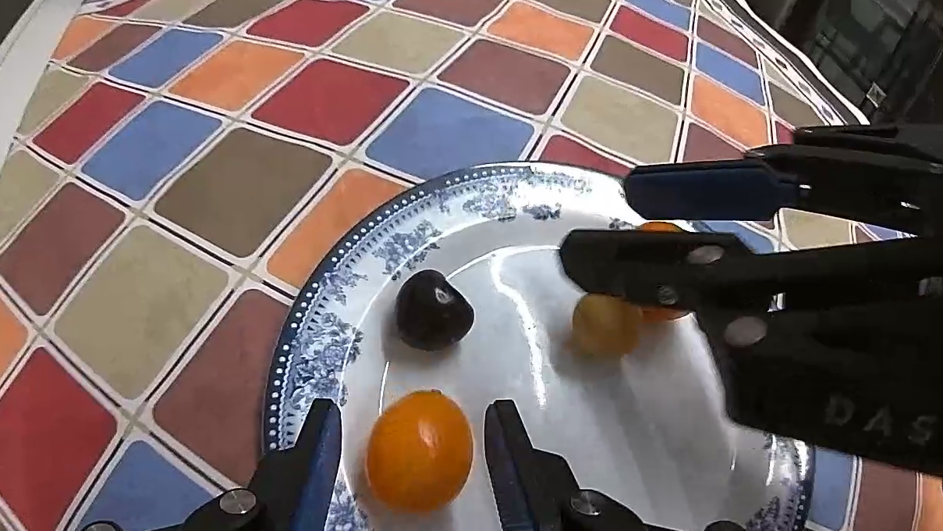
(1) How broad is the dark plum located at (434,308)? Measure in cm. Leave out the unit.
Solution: 2.7
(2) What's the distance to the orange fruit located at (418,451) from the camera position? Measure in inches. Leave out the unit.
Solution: 4.8
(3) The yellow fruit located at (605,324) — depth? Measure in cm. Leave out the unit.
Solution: 15.8
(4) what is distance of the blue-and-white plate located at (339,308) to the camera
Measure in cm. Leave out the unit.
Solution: 17.0
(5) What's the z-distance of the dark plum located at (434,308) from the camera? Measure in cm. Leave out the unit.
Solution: 16.0
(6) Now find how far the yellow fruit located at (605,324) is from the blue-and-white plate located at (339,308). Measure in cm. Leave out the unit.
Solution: 9.4
